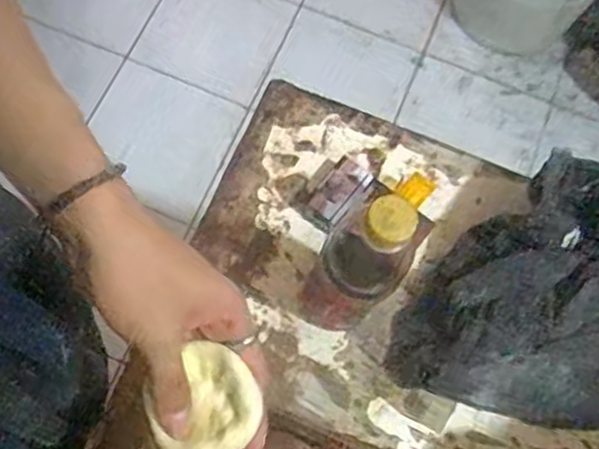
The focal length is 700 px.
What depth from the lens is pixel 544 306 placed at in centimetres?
57.0

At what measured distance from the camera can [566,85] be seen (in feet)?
5.767

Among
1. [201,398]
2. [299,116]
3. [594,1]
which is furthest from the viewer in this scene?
[594,1]

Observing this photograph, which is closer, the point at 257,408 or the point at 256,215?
the point at 257,408

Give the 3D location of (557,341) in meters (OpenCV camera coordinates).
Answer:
(0.195, 0.089, 0.557)

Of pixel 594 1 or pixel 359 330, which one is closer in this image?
pixel 359 330

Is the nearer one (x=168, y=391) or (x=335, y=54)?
(x=168, y=391)

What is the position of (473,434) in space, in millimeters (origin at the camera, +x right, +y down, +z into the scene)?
(132, 162, 559)

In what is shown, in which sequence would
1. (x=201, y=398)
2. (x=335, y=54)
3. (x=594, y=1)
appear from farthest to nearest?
(x=335, y=54) → (x=594, y=1) → (x=201, y=398)

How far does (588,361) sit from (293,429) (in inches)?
9.18

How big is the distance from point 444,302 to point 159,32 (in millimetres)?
1298

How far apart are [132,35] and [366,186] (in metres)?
1.247

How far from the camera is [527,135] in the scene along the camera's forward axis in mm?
1691

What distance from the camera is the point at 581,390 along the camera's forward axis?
0.544 metres

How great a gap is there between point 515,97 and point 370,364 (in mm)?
1275

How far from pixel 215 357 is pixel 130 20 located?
4.793 ft

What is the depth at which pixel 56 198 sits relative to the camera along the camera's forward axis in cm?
34.5

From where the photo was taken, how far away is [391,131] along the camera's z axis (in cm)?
63.6

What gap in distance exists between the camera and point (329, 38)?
1721 mm

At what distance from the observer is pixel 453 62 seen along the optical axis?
5.745ft

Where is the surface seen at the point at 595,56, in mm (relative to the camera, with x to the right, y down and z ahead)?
(676, -391, 1667)

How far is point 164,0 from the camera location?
5.518 ft

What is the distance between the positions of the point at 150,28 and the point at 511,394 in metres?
1.376
